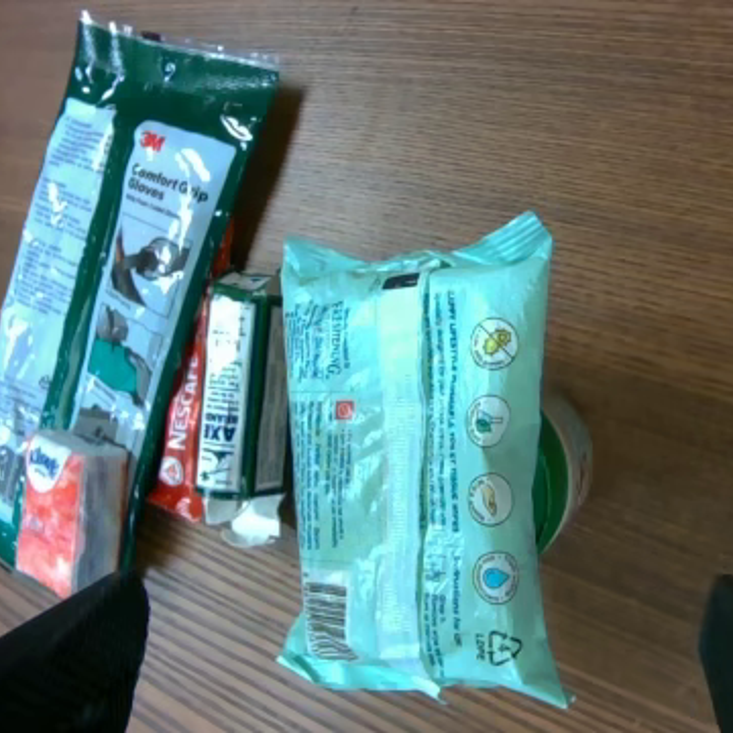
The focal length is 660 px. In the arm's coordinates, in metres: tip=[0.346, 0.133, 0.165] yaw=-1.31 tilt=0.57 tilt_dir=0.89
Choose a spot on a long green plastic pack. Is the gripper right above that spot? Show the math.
Long green plastic pack: at (165, 100)
Going straight down, the gripper lands at: (528, 513)
Offset right in the picture ≈ -0.199 m
Offset up in the picture ≈ 0.170 m
Picture right, in the arm's axes = (cos(yaw), sin(yaw)) = (cos(-1.31), sin(-1.31)) = (0.258, -0.966)
Picture up, in the arm's axes = (-sin(yaw), cos(yaw)) = (0.966, 0.258)
Move = offset right * picture right + offset up * picture up = -0.199 * (0.258, -0.966) + 0.170 * (0.966, 0.258) = (0.113, 0.236) m
Goal = tip + move = (0.346, 0.133) + (0.113, 0.236) = (0.459, 0.369) m
Length of the move = sqrt(0.113^2 + 0.236^2) = 0.262 m
Lined up (within 0.02 m)? 0.262 >= 0.02, so no
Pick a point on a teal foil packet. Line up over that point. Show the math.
Teal foil packet: at (414, 326)
Going straight down, the gripper lands at: (528, 513)
Offset right in the picture ≈ -0.028 m
Offset up in the picture ≈ 0.047 m
Picture right, in the arm's axes = (cos(yaw), sin(yaw)) = (cos(-1.31), sin(-1.31)) = (0.258, -0.966)
Picture up, in the arm's axes = (-sin(yaw), cos(yaw)) = (0.966, 0.258)
Move = offset right * picture right + offset up * picture up = -0.028 * (0.258, -0.966) + 0.047 * (0.966, 0.258) = (0.038, 0.039) m
Goal = tip + move = (0.346, 0.133) + (0.038, 0.039) = (0.384, 0.172) m
Length of the move = sqrt(0.038^2 + 0.039^2) = 0.054 m
Lined up already (within 0.02 m)? 0.054 >= 0.02, so no
